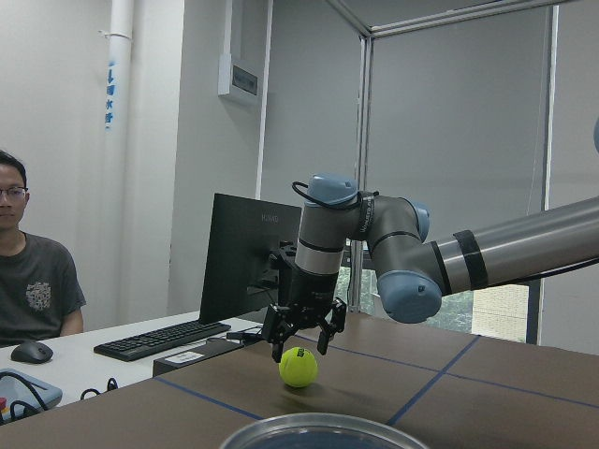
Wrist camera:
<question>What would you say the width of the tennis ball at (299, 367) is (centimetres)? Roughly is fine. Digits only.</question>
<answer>7</answer>
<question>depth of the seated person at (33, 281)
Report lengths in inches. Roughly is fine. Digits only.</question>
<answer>59</answer>
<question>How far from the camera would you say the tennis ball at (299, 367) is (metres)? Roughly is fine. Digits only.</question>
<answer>0.74</answer>
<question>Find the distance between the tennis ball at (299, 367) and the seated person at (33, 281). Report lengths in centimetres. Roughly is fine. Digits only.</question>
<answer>120</answer>
